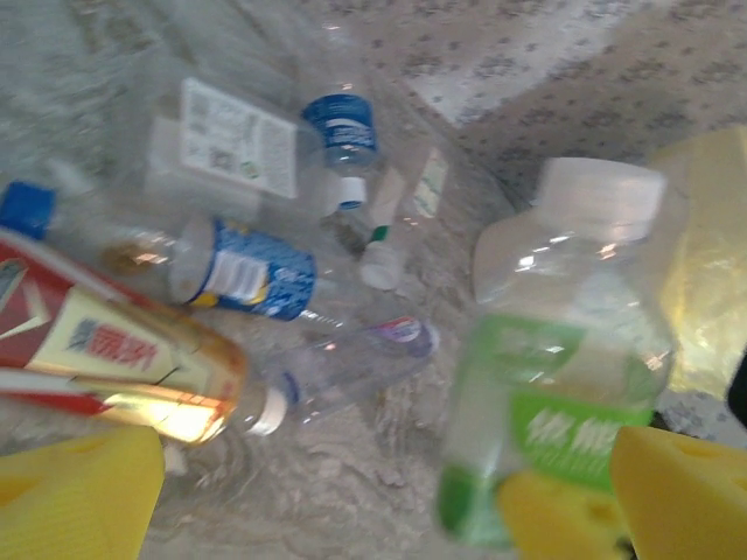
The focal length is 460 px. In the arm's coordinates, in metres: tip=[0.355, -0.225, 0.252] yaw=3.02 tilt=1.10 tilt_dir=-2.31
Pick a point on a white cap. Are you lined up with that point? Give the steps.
White cap: pixel (379, 267)
Going straight down, the gripper lands at: (50, 451)
Offset right in the image: about 0.207 m
Offset up in the image: about 0.156 m
Image right, in the arm's axes = (cos(yaw), sin(yaw)) = (cos(3.02), sin(3.02)) = (-0.993, 0.121)
Image up, in the arm's axes = (-sin(yaw), cos(yaw)) = (-0.121, -0.993)
Move = offset right * image right + offset up * image up = 0.207 * (-0.993, 0.121) + 0.156 * (-0.121, -0.993) = (-0.224, -0.130) m
Goal = tip + move = (0.355, -0.225) + (-0.224, -0.130) = (0.131, -0.355) m
Distance to move = sqrt((-0.224)^2 + (-0.130)^2) = 0.259 m
Lined up (within 0.02 m)? 0.259 >= 0.02, so no
